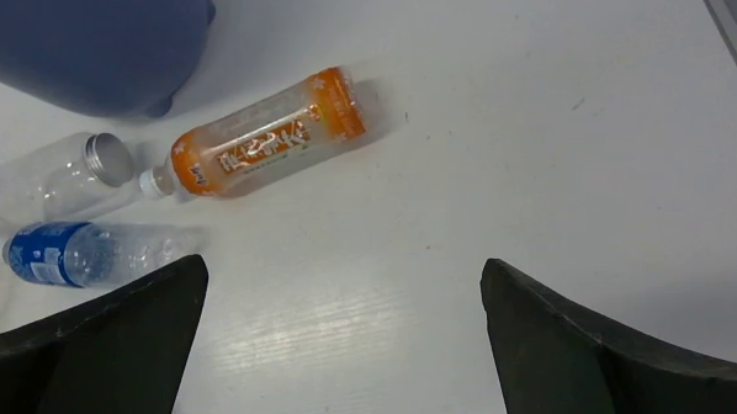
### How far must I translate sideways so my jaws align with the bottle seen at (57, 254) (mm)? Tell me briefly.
Laterally, the bottle seen at (57, 254) lies away from the gripper tips by 268 millimetres left.

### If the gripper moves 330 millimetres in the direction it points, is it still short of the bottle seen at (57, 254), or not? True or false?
False

